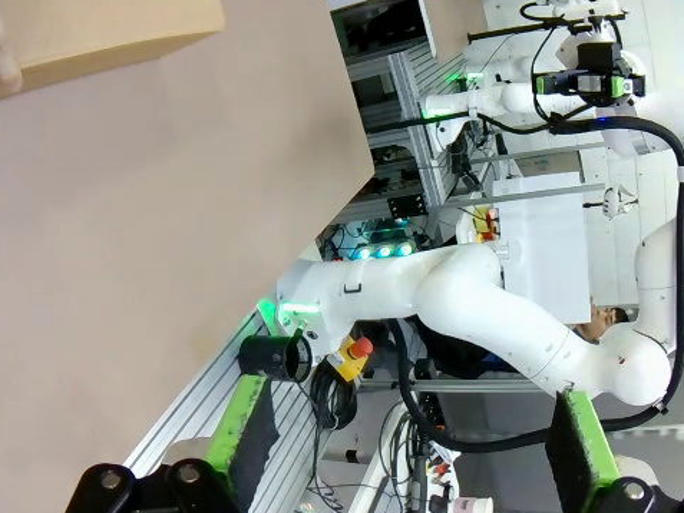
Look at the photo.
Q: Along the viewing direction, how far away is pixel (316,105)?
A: Estimated at 86.5 cm.
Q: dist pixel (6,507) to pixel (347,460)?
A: My estimate is 83.9 cm.
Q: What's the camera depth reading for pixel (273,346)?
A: It's 85.7 cm away.
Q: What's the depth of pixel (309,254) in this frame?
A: It's 101.6 cm away.
